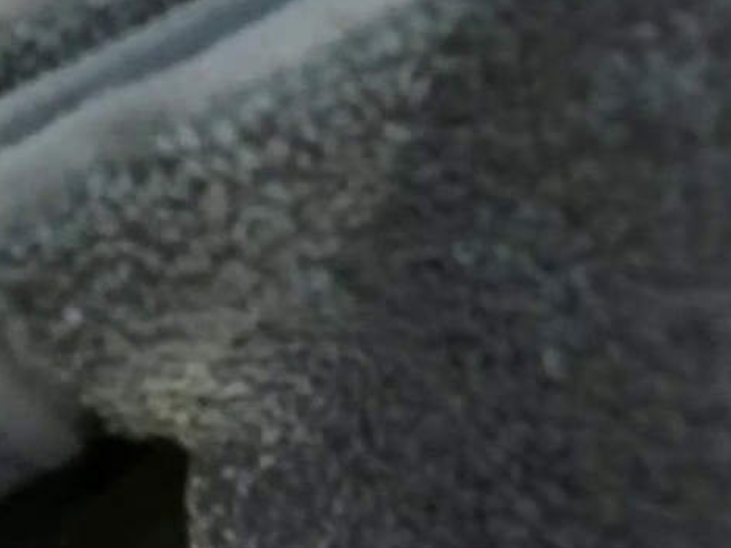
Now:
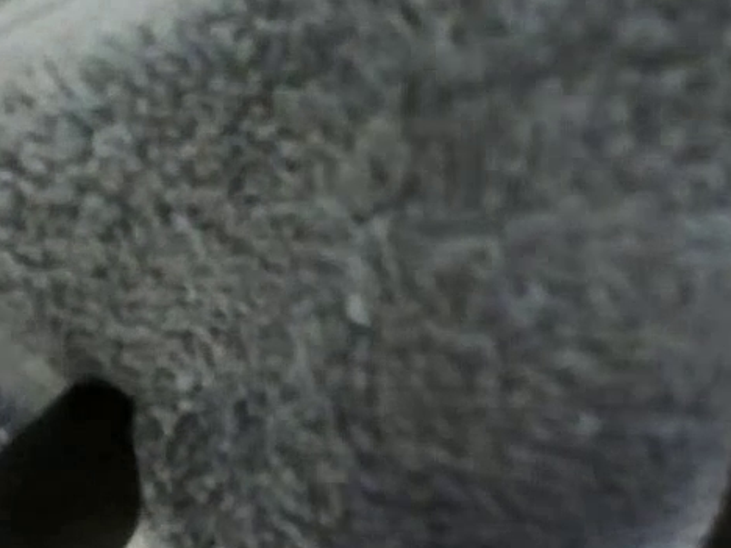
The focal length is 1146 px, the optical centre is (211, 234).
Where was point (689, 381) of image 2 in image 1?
moved
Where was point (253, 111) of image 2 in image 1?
moved
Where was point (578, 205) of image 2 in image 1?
moved
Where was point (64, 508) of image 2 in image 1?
on the gripper
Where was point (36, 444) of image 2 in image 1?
on the gripper
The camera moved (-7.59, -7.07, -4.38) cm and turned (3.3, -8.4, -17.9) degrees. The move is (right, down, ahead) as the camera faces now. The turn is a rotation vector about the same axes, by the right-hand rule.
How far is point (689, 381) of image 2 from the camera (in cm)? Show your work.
Same point in image 1: it moved, so can't triangulate
Depth by eye ≈ 12.4 cm
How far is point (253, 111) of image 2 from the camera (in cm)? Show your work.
Same point in image 1: it moved, so can't triangulate
Depth by eye ≈ 12.1 cm
